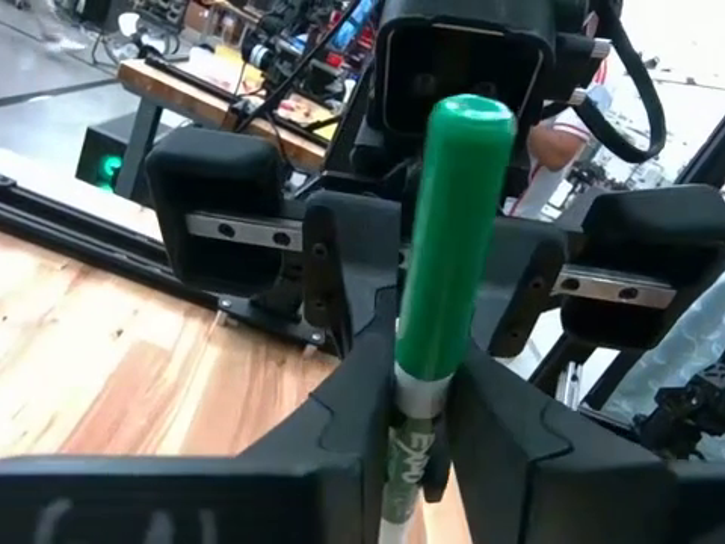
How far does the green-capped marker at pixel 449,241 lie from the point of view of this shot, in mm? 72 millimetres
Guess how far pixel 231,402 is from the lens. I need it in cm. 45.5 centimetres
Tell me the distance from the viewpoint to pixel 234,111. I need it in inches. 58.9 inches
